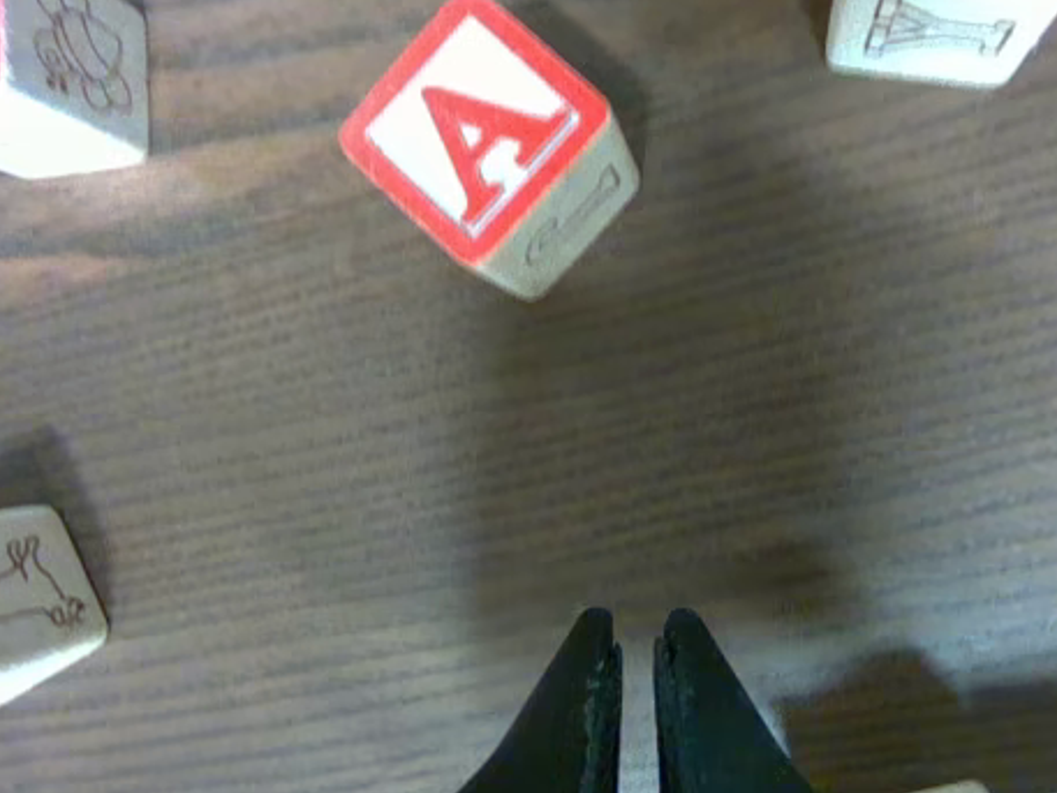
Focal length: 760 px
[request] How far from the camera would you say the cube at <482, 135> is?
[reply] 10.2 centimeters
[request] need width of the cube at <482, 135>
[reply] 3.9 centimeters
